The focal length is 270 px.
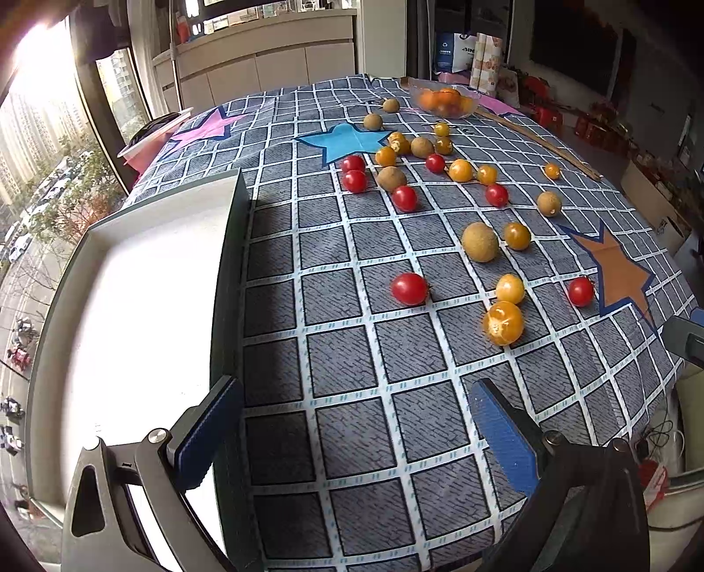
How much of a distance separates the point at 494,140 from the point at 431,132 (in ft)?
0.325

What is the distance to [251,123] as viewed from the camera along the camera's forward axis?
371mm

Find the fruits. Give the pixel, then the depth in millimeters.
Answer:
(405, 199), 199 millimeters

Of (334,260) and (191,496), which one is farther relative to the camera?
(334,260)

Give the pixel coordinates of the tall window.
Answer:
[48,145]

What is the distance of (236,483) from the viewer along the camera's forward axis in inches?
3.94

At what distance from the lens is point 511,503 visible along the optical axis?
3.59 inches

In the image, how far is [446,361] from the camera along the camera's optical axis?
0.464ft

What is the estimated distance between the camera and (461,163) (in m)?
0.225

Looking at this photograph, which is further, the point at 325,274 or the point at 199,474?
the point at 325,274

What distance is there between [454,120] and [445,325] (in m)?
0.374

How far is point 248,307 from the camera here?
164 millimetres

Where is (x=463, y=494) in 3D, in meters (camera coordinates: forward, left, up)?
(0.099, -0.052, -0.094)

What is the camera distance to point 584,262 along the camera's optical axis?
17.9cm

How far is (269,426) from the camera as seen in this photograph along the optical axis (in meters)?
0.124

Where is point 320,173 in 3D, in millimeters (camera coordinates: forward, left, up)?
(249, 34, 127)

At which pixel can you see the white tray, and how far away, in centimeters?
(145, 308), 16.2 centimeters

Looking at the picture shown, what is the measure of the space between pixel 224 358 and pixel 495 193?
0.799 ft

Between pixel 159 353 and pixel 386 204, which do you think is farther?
pixel 386 204
